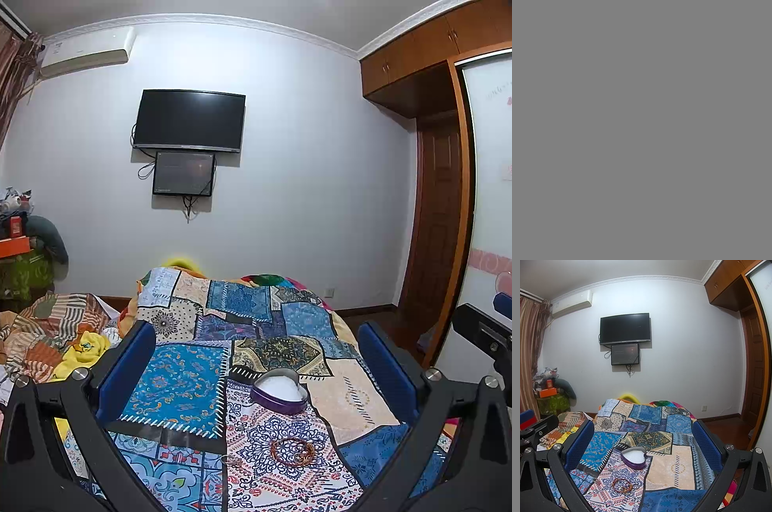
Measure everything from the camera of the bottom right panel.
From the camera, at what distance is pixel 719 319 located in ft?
5.03

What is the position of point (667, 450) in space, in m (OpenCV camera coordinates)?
(0.099, 0.285, 0.476)

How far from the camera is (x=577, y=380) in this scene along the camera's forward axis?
1732 mm

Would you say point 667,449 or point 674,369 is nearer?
point 667,449

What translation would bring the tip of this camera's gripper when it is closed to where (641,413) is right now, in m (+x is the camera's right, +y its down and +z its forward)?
(-0.033, 0.192, 0.853)

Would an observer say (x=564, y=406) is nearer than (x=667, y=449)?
No

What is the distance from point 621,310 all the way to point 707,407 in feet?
6.78

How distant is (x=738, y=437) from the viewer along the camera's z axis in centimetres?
122.5

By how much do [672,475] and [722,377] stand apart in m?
1.86

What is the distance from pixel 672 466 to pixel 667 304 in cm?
196.4

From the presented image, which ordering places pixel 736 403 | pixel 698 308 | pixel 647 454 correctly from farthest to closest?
1. pixel 736 403
2. pixel 698 308
3. pixel 647 454

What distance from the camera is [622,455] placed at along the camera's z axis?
0.38 metres

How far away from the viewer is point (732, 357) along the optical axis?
1.63 meters

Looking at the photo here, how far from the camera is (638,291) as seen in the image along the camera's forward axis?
149.1cm

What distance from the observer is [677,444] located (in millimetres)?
517

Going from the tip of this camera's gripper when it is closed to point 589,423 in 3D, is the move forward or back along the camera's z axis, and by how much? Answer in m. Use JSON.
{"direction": "back", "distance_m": 0.035}

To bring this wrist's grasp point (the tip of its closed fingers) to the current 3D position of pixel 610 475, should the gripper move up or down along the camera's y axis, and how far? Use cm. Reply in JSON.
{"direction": "down", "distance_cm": 27.4}

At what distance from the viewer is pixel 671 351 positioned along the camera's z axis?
5.409 feet

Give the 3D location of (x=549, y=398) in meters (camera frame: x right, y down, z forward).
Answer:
(-1.375, 0.177, 1.293)

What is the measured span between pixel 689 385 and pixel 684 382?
0.10 metres

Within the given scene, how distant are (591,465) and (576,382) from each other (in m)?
1.74

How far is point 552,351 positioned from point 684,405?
2.51 m

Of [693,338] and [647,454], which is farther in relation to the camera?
[693,338]

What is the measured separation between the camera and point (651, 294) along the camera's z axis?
4.921 ft

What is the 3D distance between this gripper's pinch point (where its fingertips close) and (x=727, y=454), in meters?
0.09

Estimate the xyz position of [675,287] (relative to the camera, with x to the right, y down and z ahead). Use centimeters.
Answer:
(50.8, -164.6, 146.3)

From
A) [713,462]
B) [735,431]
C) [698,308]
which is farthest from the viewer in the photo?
[698,308]
